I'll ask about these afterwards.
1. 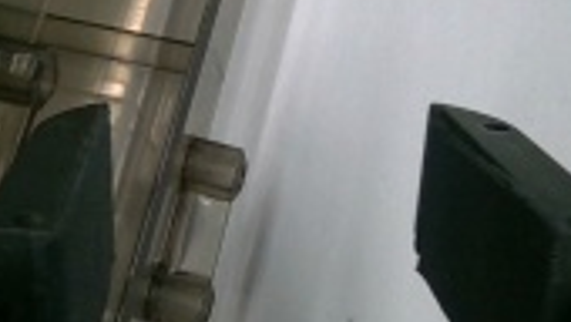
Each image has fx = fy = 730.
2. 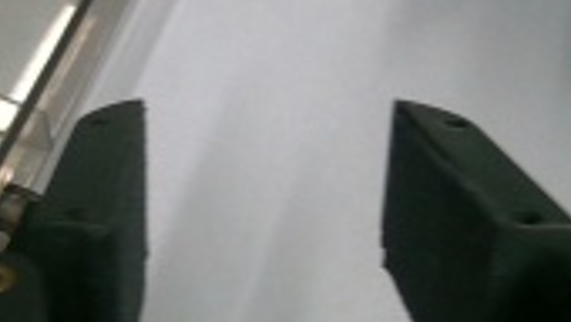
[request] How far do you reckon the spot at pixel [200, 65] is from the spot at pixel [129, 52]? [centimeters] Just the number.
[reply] 2.0
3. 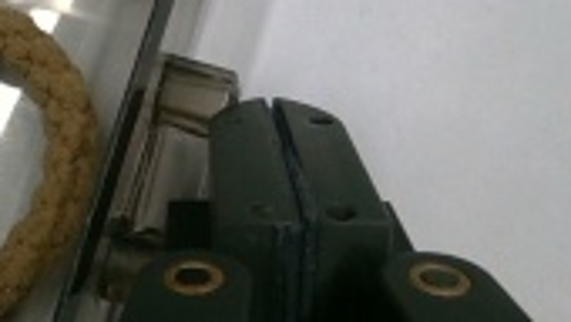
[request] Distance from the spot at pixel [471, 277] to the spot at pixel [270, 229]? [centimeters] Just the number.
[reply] 2.0
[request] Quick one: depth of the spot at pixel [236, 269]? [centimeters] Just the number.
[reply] 6.9
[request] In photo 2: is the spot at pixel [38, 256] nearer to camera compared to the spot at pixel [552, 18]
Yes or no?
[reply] yes
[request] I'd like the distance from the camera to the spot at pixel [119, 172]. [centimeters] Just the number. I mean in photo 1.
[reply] 16.0
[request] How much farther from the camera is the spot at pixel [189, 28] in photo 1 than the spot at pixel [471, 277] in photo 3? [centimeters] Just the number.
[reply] 9.5
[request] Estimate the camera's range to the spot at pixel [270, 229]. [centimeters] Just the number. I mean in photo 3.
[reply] 7.4
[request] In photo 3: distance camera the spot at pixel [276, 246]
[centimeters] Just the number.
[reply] 7.5
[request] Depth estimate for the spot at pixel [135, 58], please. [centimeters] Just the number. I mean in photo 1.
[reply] 16.6
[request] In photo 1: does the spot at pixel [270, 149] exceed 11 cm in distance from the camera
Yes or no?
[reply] yes
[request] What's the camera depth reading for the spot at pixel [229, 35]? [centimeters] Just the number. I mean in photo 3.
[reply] 12.9
